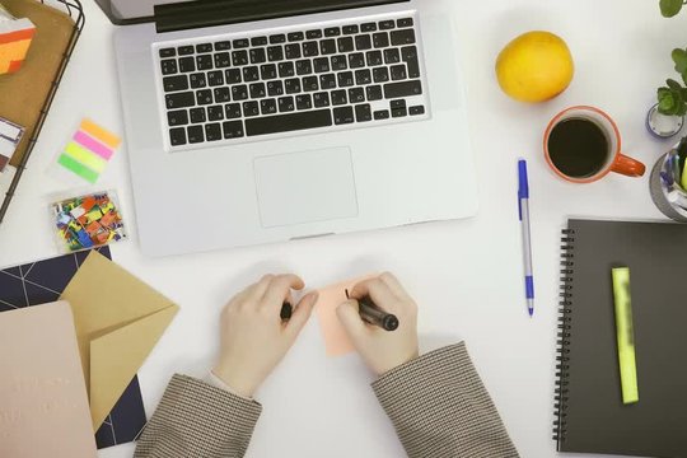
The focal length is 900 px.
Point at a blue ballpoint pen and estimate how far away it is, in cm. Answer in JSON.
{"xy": [526, 234], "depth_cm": 88.4}
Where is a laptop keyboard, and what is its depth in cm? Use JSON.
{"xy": [291, 80], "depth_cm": 86.0}
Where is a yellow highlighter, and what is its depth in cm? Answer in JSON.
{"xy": [625, 333], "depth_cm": 88.0}
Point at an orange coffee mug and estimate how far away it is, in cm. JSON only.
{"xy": [587, 146], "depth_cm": 86.8}
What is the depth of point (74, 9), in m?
0.882
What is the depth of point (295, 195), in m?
0.862
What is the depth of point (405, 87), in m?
0.864
